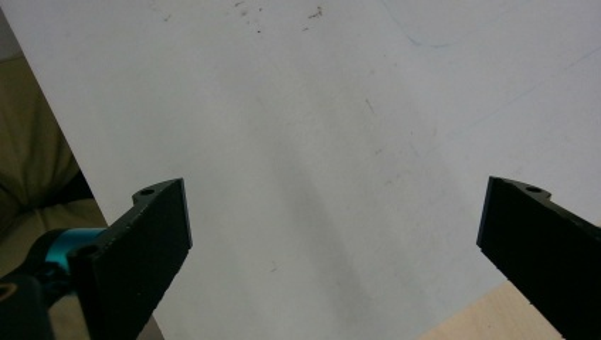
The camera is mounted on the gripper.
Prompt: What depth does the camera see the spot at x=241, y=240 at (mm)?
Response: Roughly 248 millimeters.

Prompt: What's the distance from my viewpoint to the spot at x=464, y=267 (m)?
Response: Roughly 0.25 meters from the viewpoint.

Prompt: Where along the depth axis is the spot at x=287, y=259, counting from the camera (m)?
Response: The depth is 0.25 meters.

